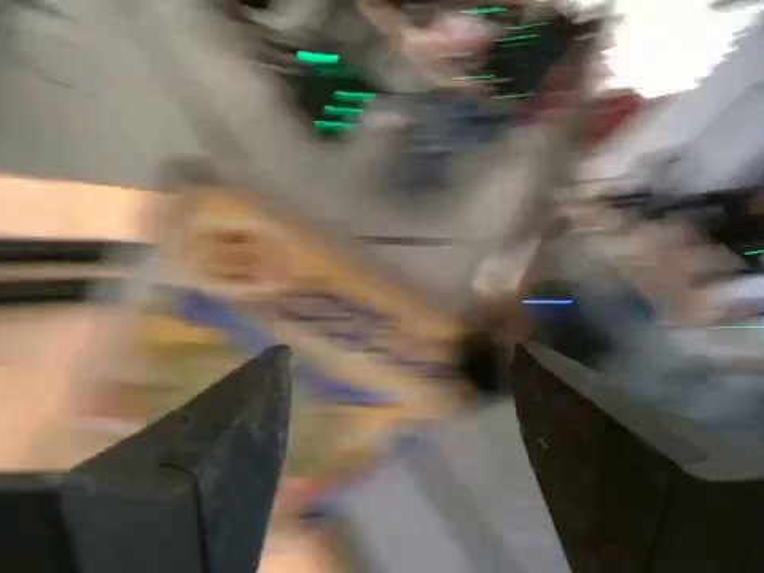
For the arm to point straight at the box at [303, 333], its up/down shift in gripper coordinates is 8.2 cm down.
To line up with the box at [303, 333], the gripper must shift left.
